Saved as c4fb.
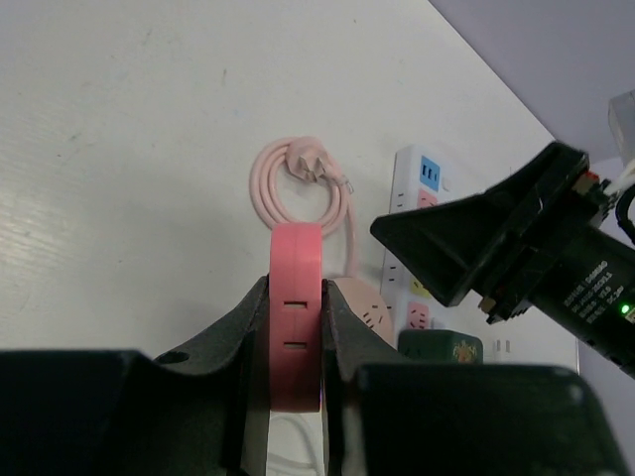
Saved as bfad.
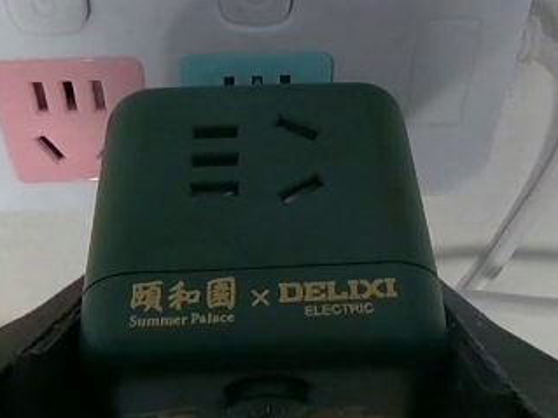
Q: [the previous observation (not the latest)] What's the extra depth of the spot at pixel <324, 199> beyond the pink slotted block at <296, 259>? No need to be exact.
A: Just about 10 inches.
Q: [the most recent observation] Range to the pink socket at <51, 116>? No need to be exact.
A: That's 6 inches.
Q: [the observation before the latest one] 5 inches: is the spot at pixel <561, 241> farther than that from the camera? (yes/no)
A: Yes.
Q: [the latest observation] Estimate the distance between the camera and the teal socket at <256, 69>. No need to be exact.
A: Around 6 inches.
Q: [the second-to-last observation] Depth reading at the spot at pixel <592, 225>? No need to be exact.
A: I'd estimate 8 inches.
